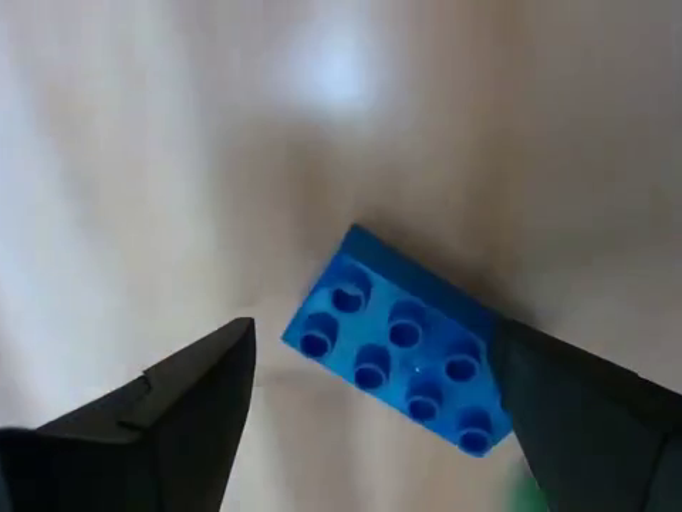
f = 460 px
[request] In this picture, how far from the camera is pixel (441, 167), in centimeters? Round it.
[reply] 11
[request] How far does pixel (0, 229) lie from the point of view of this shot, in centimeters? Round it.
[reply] 15
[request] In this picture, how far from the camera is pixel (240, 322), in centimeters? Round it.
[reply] 10
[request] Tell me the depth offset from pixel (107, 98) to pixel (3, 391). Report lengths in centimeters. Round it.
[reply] 6
